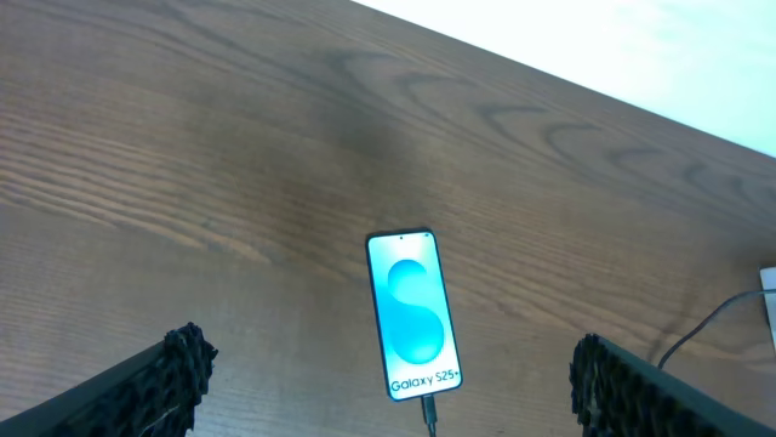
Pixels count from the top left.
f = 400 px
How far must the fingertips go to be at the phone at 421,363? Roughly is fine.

30 centimeters.

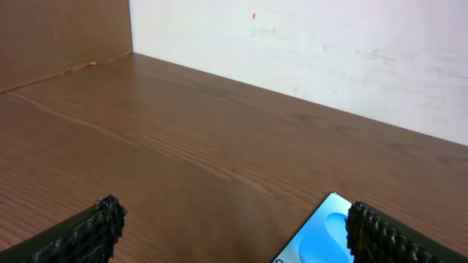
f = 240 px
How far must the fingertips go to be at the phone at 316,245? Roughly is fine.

21 centimeters.

